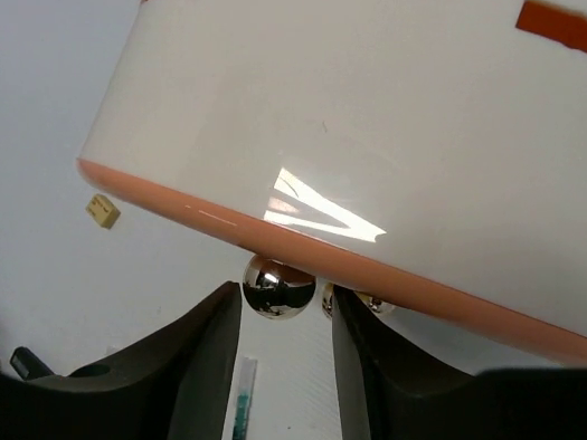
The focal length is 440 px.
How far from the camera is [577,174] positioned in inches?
3.35

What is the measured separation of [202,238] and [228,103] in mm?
324

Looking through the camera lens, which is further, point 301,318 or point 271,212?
point 301,318

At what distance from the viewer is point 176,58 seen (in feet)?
0.353

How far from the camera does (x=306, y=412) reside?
0.338 m

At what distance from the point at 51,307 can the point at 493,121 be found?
513 mm

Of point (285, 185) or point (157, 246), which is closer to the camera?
point (285, 185)

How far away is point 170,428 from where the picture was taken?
71 mm

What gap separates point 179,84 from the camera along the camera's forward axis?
0.105 meters

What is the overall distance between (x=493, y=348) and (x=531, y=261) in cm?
23.7

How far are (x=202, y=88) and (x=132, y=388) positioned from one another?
0.067 metres

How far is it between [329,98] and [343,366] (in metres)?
0.067

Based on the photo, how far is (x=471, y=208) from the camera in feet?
0.280

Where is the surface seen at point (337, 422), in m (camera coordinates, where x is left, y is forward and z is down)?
(-0.033, 0.326, 0.156)

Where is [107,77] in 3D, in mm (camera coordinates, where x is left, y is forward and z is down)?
(210, 508, -161)

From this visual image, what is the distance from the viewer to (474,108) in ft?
0.279

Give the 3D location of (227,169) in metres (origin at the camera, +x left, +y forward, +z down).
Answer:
(0.014, 0.096, -0.011)

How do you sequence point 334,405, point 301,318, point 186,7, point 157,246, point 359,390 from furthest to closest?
point 157,246 > point 301,318 > point 334,405 > point 186,7 > point 359,390

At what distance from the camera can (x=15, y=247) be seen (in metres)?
0.525

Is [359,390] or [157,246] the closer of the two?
[359,390]

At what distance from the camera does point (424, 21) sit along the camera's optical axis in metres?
0.088

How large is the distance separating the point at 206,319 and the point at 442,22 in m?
0.084

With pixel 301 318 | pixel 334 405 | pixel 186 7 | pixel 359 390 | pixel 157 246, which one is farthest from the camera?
pixel 157 246
